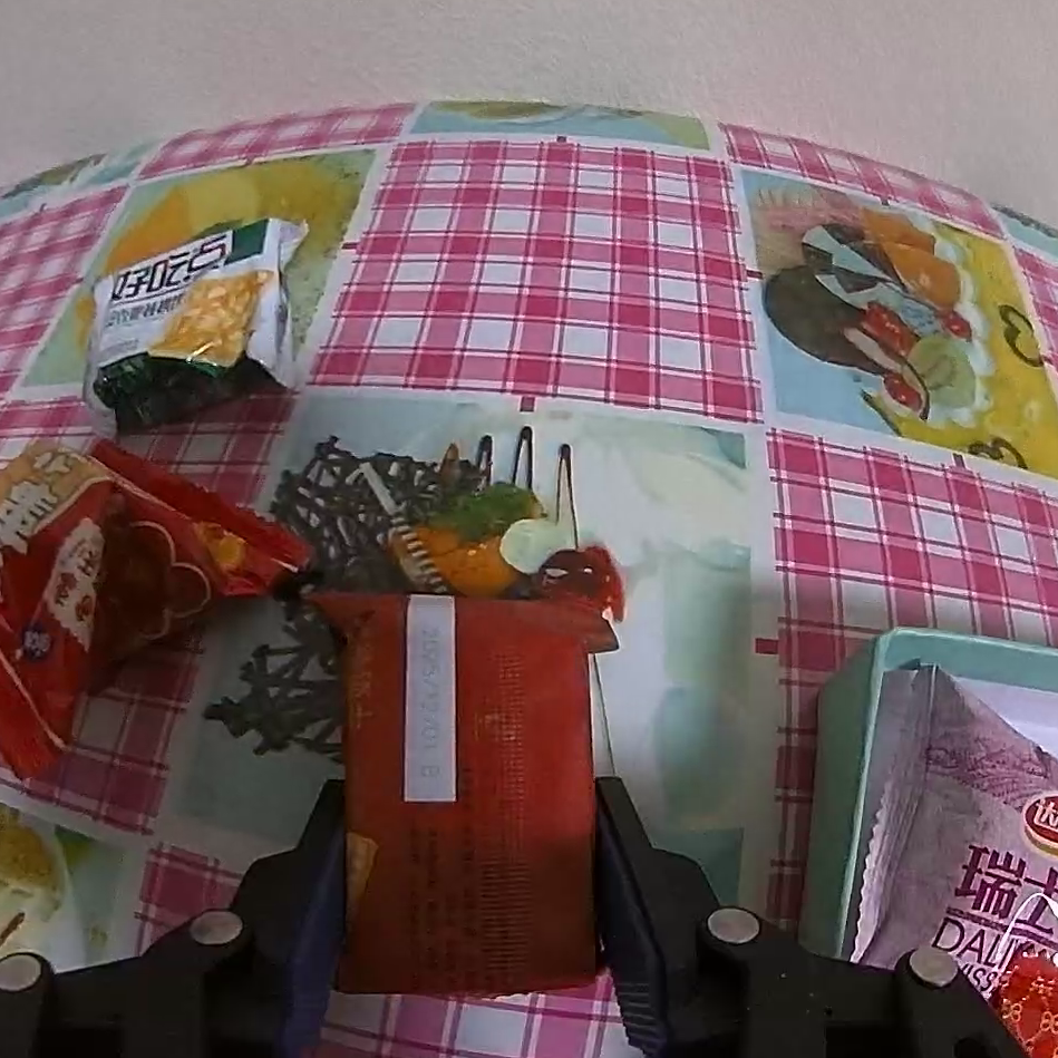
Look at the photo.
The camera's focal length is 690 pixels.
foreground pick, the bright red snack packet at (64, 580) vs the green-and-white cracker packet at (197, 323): bright red snack packet
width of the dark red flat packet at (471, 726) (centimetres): 4
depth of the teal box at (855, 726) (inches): 4
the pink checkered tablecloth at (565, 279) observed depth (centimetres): 18
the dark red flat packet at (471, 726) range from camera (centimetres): 11
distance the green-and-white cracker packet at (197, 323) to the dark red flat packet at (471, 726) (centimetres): 13
